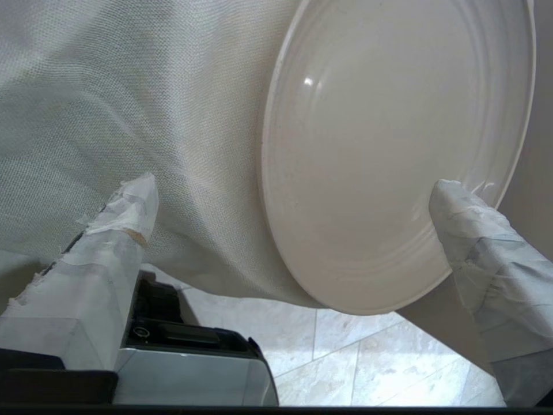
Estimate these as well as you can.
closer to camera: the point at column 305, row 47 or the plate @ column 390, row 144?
The point at column 305, row 47 is the nearer one.

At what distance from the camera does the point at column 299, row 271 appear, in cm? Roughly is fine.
19 centimetres, roughly.

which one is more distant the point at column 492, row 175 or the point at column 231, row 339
I'd go with the point at column 231, row 339.

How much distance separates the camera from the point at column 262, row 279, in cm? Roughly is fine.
19 centimetres or so.

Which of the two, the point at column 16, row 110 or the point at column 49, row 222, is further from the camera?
The point at column 49, row 222 is the more distant one.

